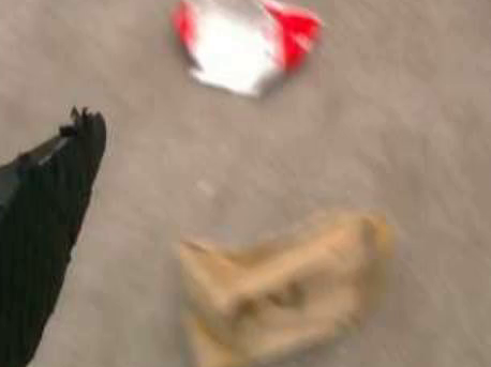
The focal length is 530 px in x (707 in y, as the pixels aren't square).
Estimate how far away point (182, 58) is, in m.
0.595
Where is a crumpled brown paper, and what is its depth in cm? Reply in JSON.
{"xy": [283, 290], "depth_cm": 39.5}
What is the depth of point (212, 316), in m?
0.373
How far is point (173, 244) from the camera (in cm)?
46.9
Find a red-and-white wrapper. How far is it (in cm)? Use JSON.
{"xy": [244, 41], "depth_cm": 57.3}
